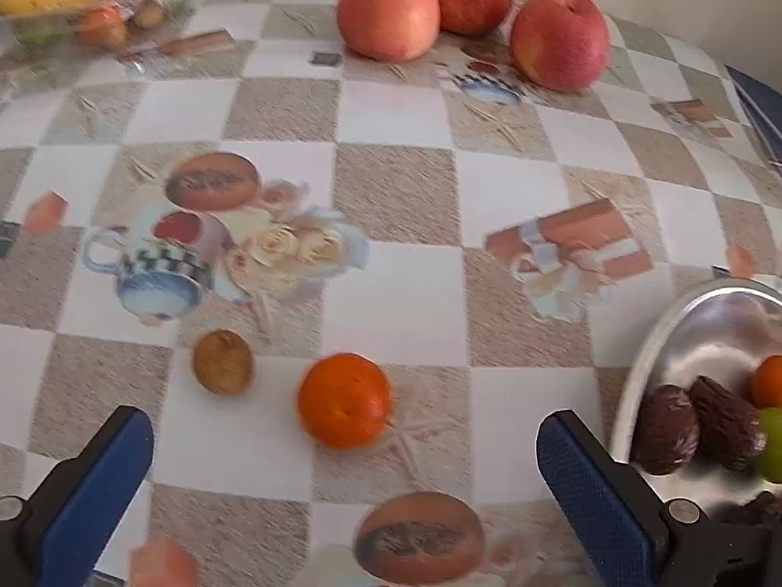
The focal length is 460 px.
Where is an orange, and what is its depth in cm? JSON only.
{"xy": [343, 401], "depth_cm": 16.3}
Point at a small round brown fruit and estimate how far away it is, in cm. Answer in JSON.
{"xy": [222, 361], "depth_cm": 17.5}
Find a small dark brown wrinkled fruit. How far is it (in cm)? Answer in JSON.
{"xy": [666, 425], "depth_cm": 15.8}
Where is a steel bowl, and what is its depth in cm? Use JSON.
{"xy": [725, 327], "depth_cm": 19.7}
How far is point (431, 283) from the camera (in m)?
0.22
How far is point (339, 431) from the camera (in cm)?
16.3
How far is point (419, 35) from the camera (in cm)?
28.0
